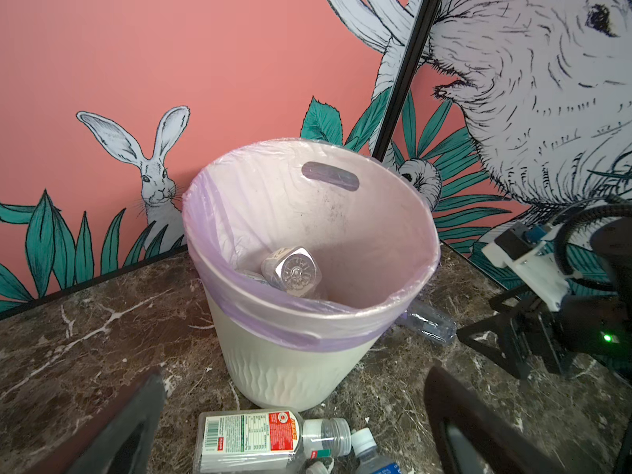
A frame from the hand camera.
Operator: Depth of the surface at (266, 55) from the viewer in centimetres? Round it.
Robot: 49
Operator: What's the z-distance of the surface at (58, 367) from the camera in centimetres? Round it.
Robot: 38
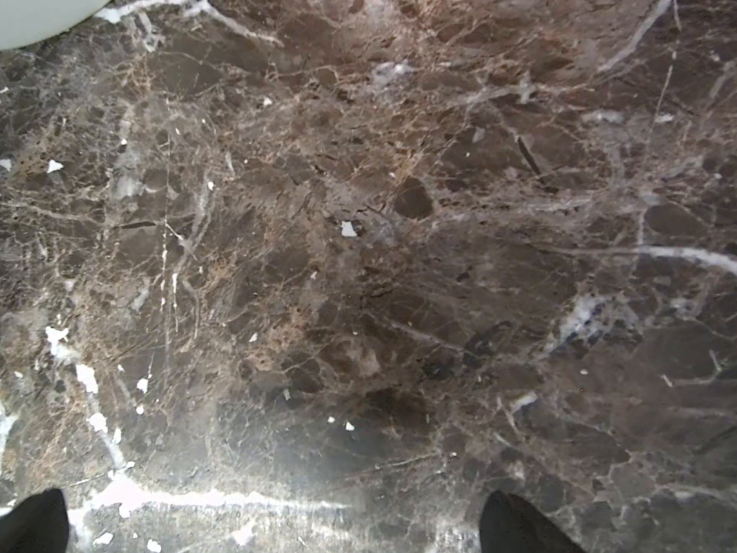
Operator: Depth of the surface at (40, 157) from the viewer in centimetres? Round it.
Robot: 19
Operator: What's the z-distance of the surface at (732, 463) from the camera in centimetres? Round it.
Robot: 20
